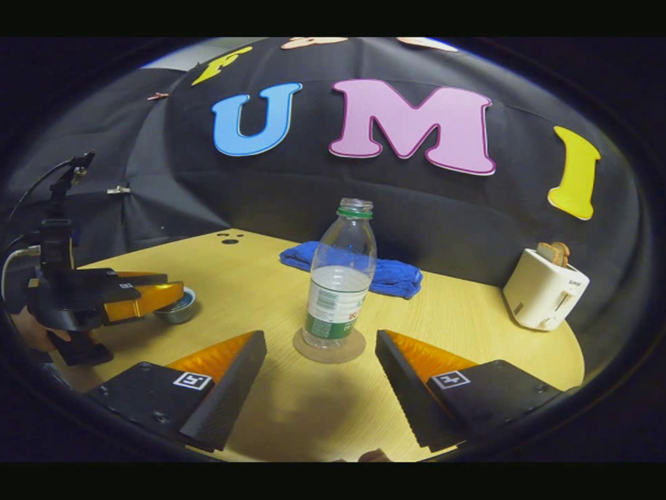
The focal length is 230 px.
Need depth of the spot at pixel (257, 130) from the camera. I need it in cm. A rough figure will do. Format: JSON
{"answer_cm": 49}

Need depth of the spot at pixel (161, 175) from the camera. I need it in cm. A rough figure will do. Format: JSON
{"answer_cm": 58}

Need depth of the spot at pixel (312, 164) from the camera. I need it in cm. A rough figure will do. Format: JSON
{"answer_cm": 48}

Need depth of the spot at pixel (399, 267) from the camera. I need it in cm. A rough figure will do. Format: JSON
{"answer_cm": 46}

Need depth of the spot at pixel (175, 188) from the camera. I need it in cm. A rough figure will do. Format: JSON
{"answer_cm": 61}

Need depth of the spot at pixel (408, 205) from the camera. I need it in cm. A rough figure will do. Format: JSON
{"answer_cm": 44}

